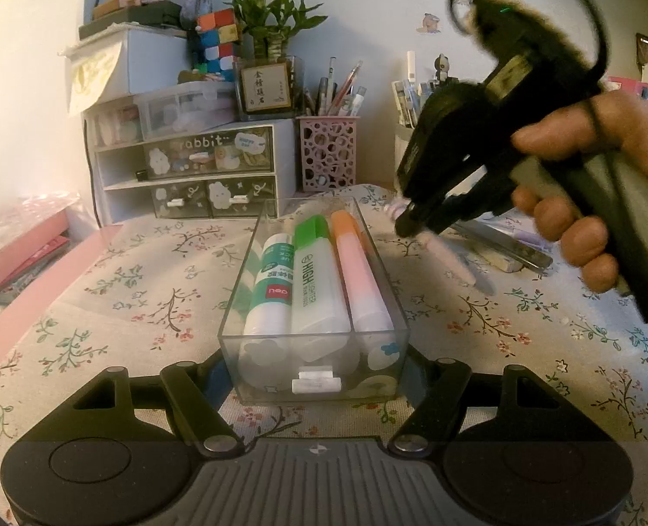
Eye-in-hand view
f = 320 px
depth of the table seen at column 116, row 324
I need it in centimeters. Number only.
17.4

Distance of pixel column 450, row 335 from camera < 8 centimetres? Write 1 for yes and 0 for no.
0

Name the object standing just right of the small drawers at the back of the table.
a pink pen holder

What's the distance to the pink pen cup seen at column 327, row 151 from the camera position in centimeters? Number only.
37.4

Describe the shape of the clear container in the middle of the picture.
rectangular, open-topped box

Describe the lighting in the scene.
warm indoor light, brighter on the left

